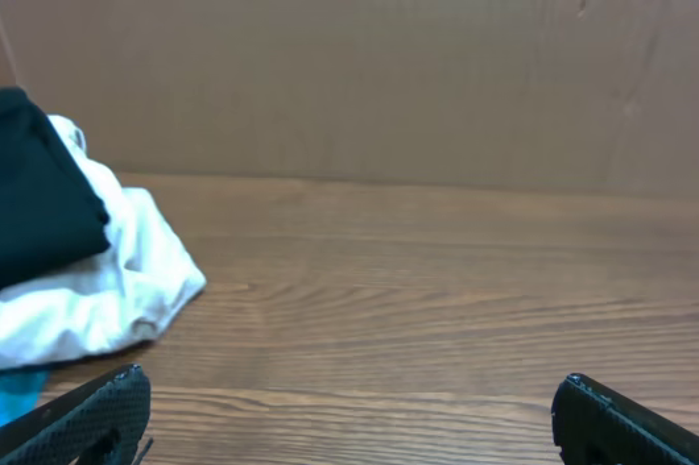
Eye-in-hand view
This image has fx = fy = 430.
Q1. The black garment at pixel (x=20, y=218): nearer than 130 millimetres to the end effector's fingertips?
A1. no

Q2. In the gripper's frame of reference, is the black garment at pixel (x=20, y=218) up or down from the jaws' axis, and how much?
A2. 35 millimetres down

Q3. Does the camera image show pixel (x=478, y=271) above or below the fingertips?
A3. above

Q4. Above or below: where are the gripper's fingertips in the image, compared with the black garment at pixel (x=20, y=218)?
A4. below

